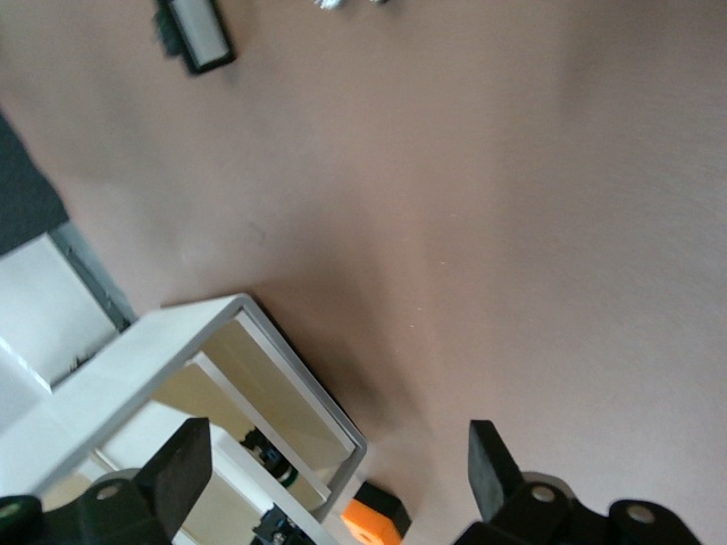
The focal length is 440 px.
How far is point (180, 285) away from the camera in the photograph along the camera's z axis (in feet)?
2.09

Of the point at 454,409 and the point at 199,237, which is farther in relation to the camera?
the point at 199,237

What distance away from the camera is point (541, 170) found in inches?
8.82

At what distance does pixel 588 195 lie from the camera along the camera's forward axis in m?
0.22

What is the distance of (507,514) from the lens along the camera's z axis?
0.10 meters

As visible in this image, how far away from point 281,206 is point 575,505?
319mm

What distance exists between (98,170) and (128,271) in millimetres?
231

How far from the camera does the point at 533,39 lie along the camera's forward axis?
19.0 cm

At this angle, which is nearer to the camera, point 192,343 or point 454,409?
point 454,409

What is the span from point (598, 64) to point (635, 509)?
0.552ft

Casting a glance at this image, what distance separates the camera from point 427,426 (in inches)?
18.47

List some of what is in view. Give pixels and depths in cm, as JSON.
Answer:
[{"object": "cabinet", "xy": [170, 341], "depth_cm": 49.8}]

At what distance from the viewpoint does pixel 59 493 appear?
414 millimetres

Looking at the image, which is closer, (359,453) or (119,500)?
(119,500)

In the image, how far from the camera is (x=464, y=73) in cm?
21.6

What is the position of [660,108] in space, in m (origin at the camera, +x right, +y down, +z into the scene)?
(0.120, -0.069, 0.179)

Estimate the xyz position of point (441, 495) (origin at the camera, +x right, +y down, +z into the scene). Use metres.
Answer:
(0.096, 0.281, 0.564)

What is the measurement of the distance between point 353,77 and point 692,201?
18.3 centimetres
